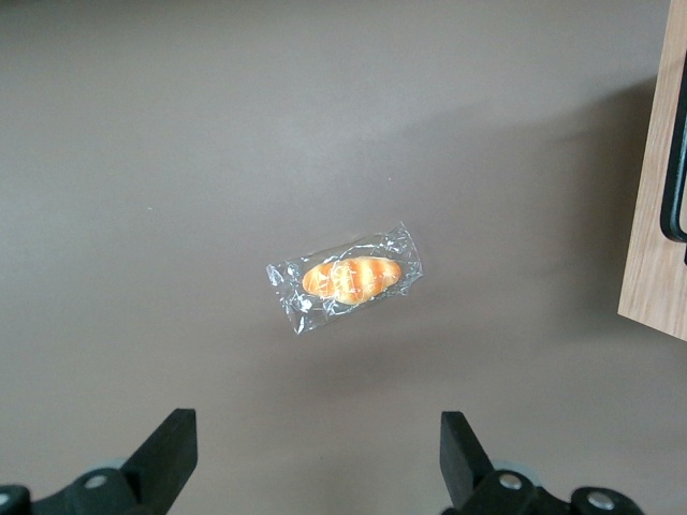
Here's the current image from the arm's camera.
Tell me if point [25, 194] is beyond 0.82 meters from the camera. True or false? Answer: false
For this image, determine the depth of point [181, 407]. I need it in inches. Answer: 23.0 inches
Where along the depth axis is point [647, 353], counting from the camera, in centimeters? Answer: 57.8 centimeters
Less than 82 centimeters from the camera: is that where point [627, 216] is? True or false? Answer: true
